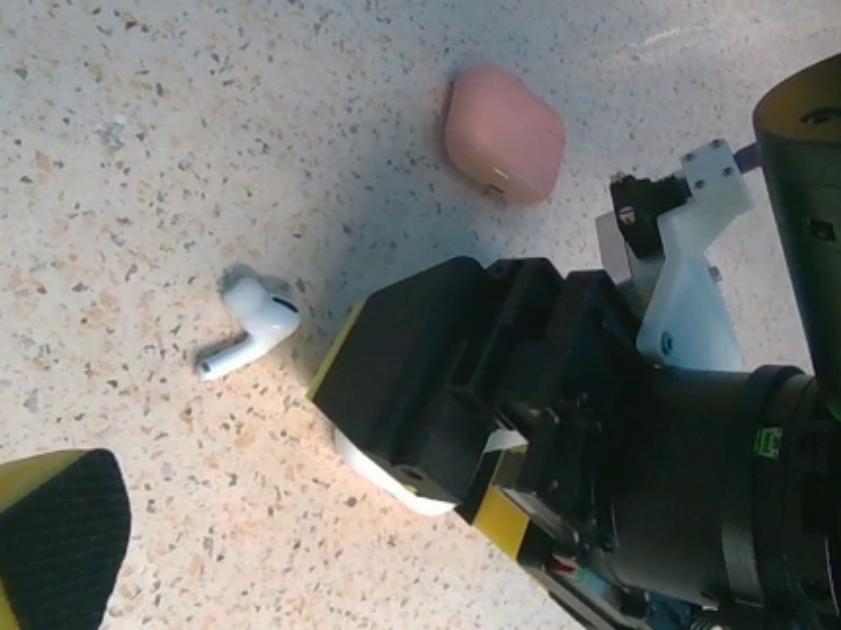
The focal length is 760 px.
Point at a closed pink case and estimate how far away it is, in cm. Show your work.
Position in the image: (504, 135)
Edges: (477, 186), (527, 87)
Span in pixels = √((527 - 477)² + (186 - 87)²) = 111 px
Physical span ≈ 4.4 cm
Depth = focal length × physical span / span in pixels = 760 × 4.4 / 111 = 30.1 cm
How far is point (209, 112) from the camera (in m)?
0.224
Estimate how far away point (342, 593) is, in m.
0.245
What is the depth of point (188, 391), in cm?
21.3
